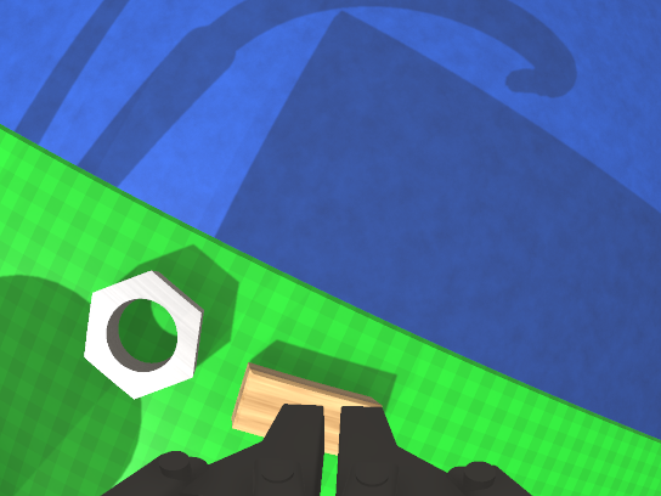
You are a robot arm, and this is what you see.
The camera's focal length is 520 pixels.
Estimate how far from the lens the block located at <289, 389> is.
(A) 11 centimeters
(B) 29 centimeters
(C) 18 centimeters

C

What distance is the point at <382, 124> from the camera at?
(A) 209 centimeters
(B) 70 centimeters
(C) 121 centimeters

C

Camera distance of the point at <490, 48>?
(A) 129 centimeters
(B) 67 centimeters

A

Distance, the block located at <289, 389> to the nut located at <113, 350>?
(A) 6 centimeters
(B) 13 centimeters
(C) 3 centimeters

A

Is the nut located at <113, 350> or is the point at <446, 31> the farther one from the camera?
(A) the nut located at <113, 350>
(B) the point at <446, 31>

B

